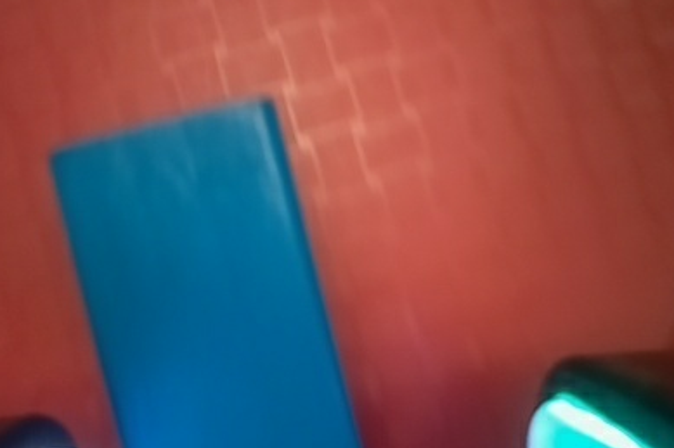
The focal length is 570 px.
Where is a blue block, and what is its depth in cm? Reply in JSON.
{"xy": [179, 210], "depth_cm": 6.8}
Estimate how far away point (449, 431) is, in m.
0.084
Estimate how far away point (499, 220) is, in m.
0.084
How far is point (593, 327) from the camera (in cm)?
8.5
